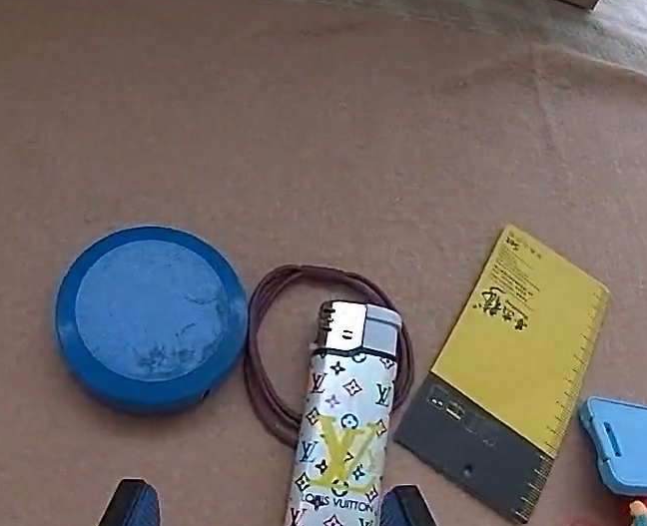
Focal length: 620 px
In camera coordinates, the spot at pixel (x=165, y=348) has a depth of 5.8 inches.
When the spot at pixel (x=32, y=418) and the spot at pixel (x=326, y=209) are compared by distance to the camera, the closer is the spot at pixel (x=32, y=418).
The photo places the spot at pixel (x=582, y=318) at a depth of 8.0 inches.
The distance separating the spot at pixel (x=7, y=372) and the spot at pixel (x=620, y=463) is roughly 7.0 inches.
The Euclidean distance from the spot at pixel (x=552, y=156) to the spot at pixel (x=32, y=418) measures 8.4 inches.
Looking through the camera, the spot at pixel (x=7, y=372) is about 5.6 inches away.
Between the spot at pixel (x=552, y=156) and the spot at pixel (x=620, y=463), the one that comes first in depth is the spot at pixel (x=620, y=463).
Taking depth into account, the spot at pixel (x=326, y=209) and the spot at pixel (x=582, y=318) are 3.8 inches apart.
